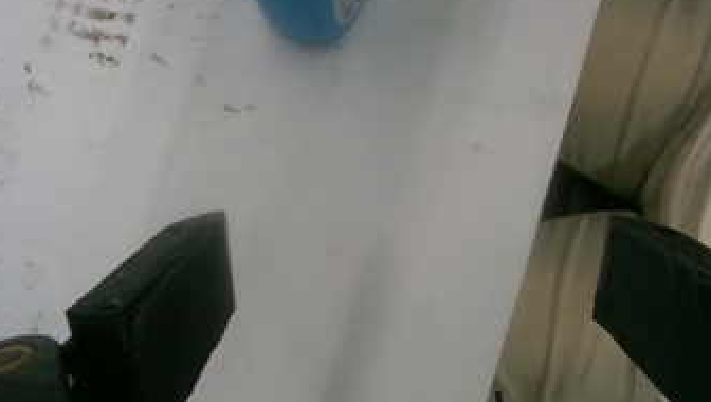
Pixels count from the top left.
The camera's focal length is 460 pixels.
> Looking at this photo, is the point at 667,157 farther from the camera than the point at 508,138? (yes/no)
Yes.
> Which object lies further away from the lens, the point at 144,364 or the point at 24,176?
The point at 24,176.
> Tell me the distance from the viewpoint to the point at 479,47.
23.3 cm.
